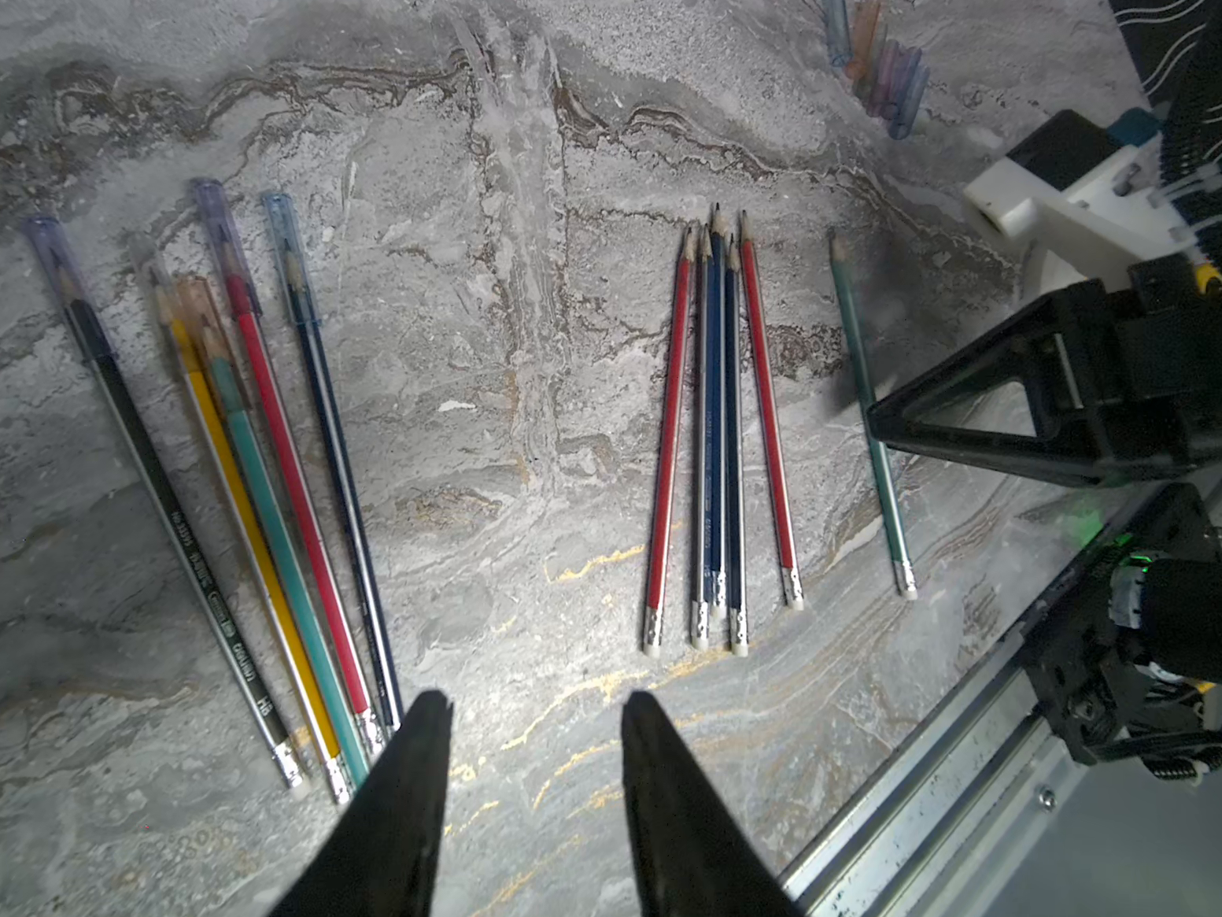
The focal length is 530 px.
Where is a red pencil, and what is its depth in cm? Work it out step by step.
Position in the image: (748, 249)
Endpoints: (741, 213), (794, 607)
Span in pixels = sqrt((794 - 741)^2 + (607 - 213)^2) = 398 px
Physical span ≈ 18.3 cm
Depth = focal length * physical span / span in pixels = 530 * 18.3 / 398 = 24.4 cm
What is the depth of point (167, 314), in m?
0.182
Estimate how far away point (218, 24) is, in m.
0.202
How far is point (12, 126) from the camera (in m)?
0.178
